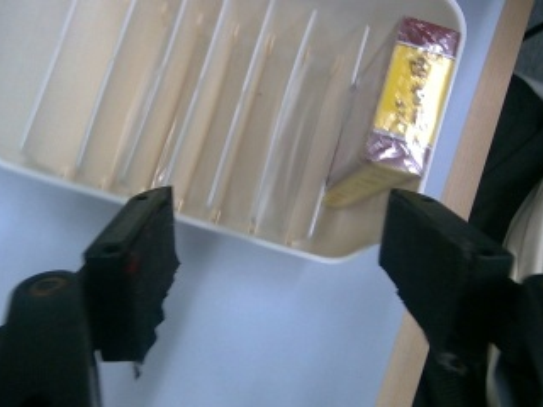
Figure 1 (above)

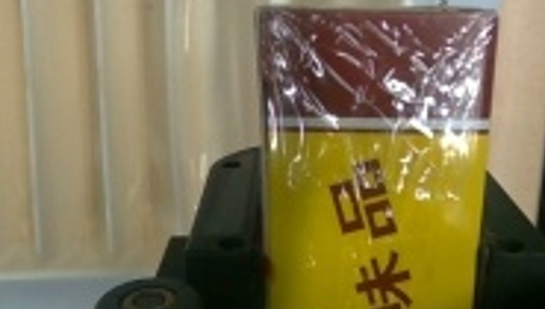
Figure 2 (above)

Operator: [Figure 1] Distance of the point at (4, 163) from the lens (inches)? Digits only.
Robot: 7.3
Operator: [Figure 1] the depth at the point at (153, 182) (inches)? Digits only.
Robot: 9.4
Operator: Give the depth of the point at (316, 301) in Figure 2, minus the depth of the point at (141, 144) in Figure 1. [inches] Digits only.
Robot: -6.0
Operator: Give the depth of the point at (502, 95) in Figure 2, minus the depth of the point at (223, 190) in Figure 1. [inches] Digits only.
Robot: 1.8
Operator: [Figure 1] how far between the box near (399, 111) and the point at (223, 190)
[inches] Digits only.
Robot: 5.4
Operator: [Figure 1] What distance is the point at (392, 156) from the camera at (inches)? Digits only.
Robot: 5.4
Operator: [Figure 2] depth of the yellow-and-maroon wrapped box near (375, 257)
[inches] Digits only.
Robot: 3.0
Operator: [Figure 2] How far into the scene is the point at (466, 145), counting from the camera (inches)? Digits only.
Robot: 2.9
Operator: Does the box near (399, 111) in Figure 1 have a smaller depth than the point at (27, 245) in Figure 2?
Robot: Yes
